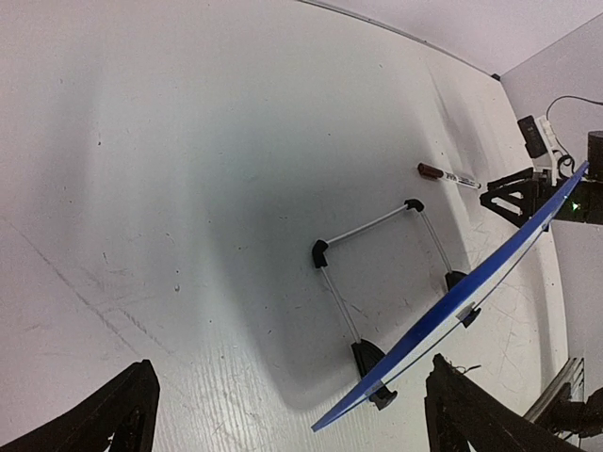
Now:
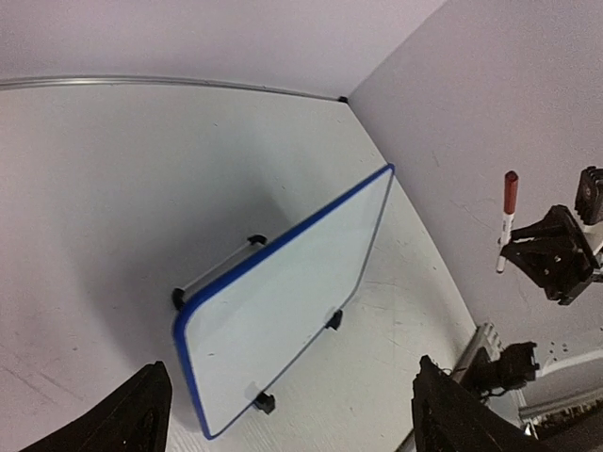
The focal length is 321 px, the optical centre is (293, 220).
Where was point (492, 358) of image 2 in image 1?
[573, 397]
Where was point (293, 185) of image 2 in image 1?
[451, 153]
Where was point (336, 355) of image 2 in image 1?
[456, 355]
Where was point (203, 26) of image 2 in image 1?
out of view
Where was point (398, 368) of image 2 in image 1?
[500, 383]
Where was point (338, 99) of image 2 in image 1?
[492, 75]
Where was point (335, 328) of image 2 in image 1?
[466, 325]
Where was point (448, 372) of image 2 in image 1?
[535, 399]
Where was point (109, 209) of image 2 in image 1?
[254, 128]
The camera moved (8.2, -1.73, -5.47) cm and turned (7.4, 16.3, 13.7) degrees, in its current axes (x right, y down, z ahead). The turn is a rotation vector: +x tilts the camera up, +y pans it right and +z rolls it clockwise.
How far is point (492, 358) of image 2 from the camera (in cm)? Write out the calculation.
In image 1: (573, 397)
Lens distortion: too large to triangulate
Estimated depth ≈ 63.3 cm
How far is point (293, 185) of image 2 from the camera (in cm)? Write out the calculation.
In image 1: (451, 153)
Lens distortion: too large to triangulate
Estimated depth ≈ 55.0 cm
